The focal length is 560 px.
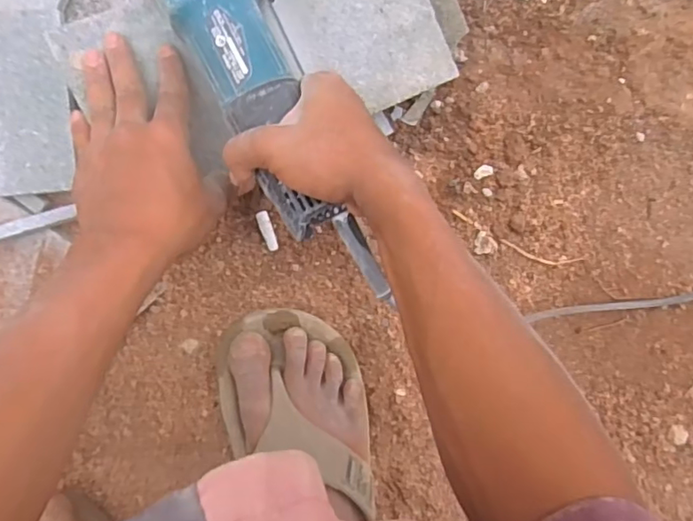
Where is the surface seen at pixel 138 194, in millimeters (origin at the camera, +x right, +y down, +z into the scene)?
(-132, -44, 371)

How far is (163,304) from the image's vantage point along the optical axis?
533 mm

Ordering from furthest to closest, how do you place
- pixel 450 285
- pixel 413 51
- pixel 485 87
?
pixel 485 87
pixel 413 51
pixel 450 285

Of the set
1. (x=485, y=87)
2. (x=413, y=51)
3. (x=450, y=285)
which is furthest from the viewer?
(x=485, y=87)

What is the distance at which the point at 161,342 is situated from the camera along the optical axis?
543mm

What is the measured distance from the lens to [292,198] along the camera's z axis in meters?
0.381

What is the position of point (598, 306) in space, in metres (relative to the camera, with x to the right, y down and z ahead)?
(0.246, 0.044, 0.533)

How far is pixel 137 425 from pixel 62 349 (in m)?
0.294

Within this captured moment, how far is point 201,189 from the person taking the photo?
1.310 feet

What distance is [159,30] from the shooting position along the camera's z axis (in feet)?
1.430

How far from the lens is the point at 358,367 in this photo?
1.712ft

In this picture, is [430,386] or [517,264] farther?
[517,264]

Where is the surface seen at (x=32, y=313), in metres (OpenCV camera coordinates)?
(-0.163, 0.026, 0.311)

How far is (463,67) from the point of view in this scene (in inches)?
21.20

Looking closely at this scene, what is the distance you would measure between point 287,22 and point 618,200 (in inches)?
14.24

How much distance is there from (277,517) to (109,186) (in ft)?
0.997

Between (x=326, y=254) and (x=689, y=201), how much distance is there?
365 millimetres

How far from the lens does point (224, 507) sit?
4.96 inches

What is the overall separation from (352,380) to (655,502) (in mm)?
329

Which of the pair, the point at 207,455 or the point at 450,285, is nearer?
the point at 450,285

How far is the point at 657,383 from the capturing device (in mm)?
546

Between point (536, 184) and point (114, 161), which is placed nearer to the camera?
point (114, 161)
